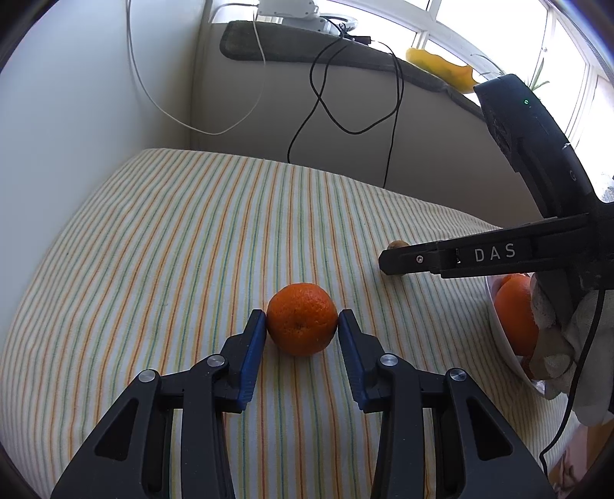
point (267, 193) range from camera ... 9 inches.
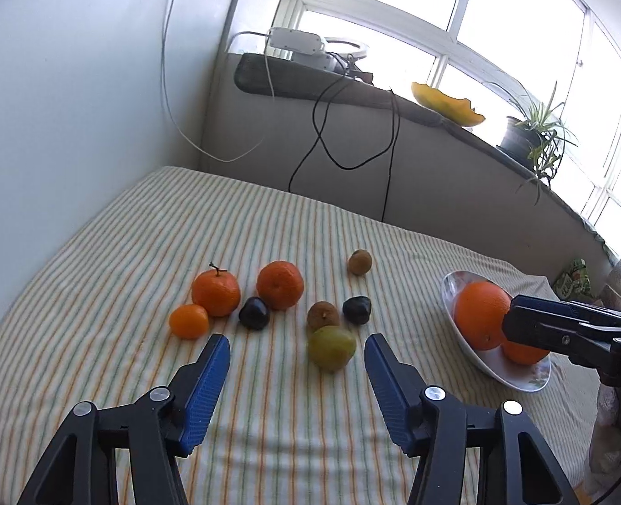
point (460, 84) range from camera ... 41 inches.
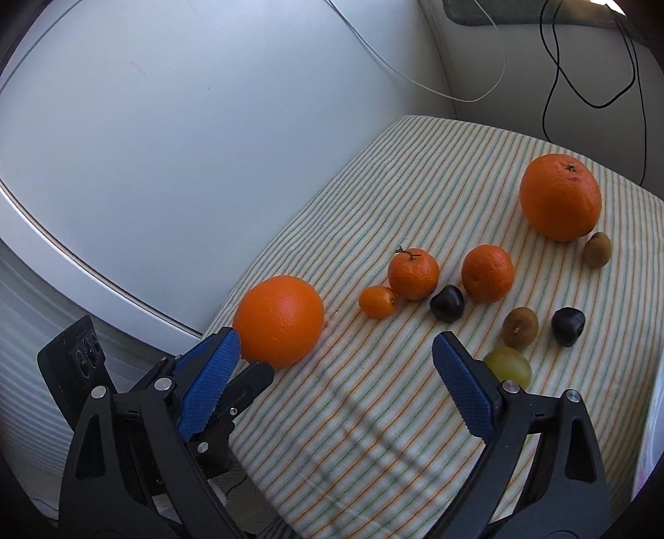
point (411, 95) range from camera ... 15 inches.
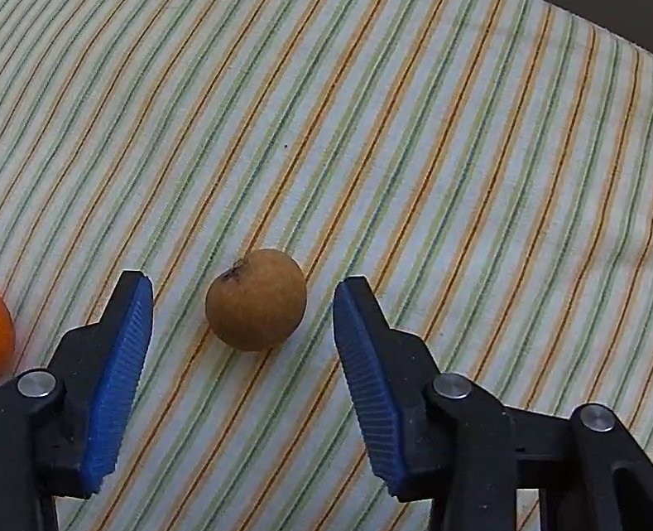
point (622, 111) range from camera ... 5 inches.
